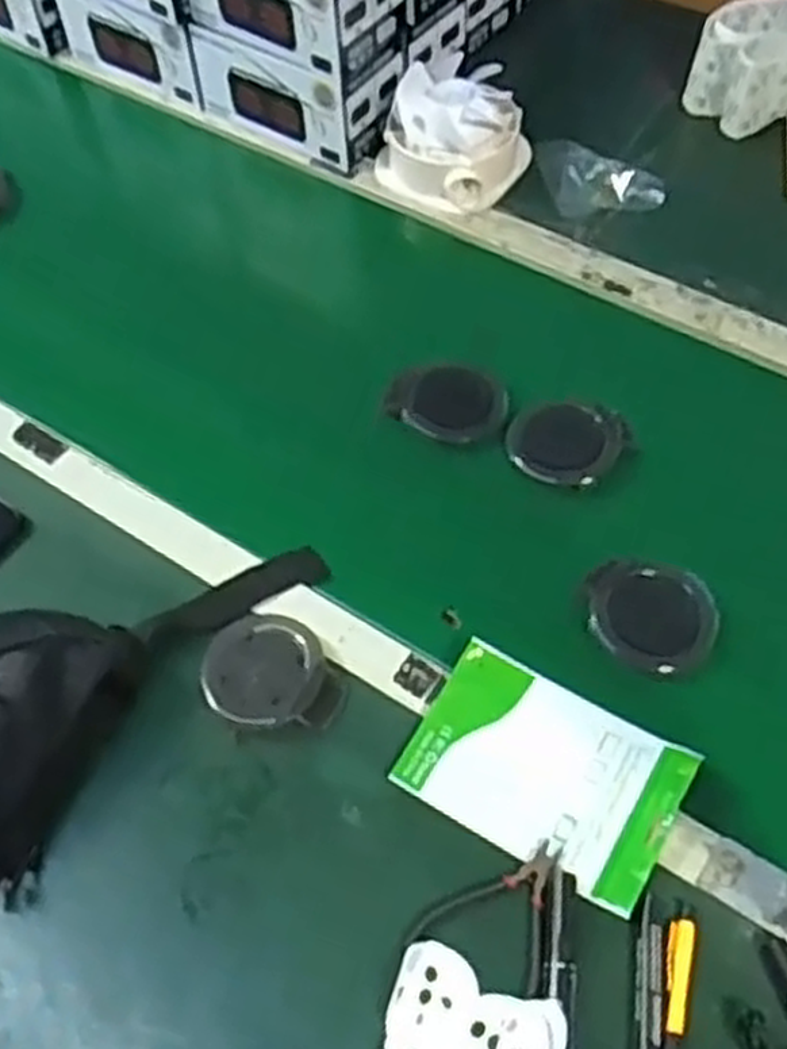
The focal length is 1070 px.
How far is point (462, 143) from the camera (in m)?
1.010
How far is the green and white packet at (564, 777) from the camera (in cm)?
71.4
